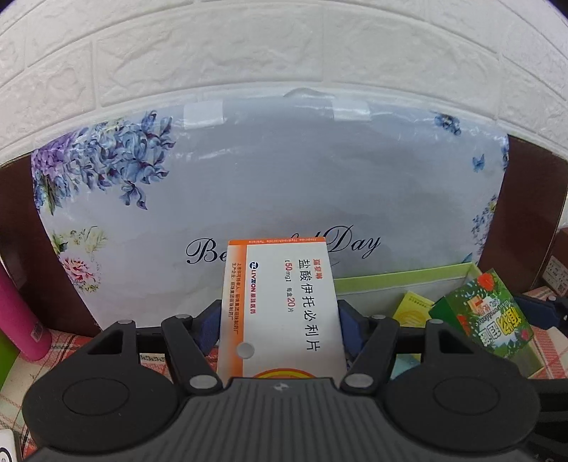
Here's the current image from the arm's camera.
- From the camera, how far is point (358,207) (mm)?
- about 211 mm
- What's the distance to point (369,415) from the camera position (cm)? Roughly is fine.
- about 5 cm
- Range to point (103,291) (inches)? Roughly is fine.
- about 9 in
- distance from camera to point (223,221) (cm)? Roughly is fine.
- about 21 cm
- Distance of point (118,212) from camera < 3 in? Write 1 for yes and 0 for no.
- 0
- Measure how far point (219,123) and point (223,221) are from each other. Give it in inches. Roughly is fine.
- about 3 in
